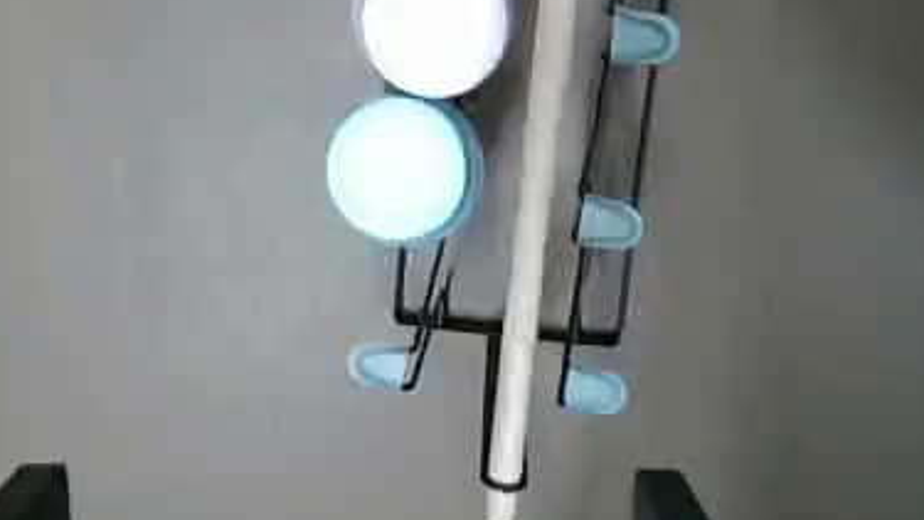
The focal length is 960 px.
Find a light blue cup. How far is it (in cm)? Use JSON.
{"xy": [407, 158], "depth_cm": 38.0}
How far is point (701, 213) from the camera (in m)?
0.537
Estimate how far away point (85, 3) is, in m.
0.539
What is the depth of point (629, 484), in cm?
57.9
